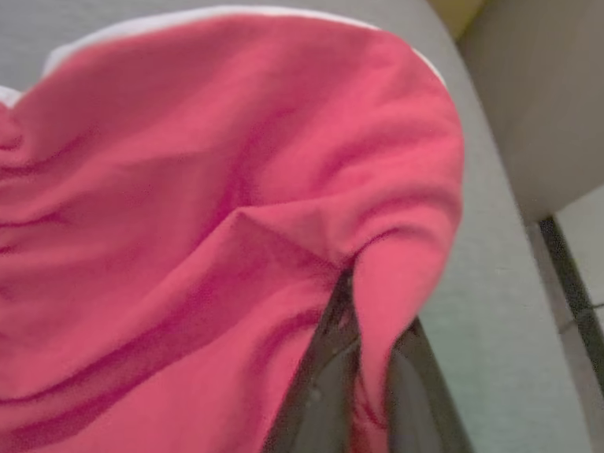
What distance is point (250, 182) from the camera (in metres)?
0.148

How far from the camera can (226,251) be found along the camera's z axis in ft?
0.446

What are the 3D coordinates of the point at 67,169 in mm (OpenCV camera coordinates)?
(-83, -20, 154)

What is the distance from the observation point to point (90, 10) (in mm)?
222

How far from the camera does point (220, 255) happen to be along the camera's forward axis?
0.445 feet

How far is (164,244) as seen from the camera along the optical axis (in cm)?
15.3

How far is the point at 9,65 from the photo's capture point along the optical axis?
19.4cm

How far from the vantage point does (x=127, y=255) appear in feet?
0.482

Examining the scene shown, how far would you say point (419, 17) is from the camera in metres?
0.329

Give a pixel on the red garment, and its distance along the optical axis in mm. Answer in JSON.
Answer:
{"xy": [175, 230], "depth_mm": 153}
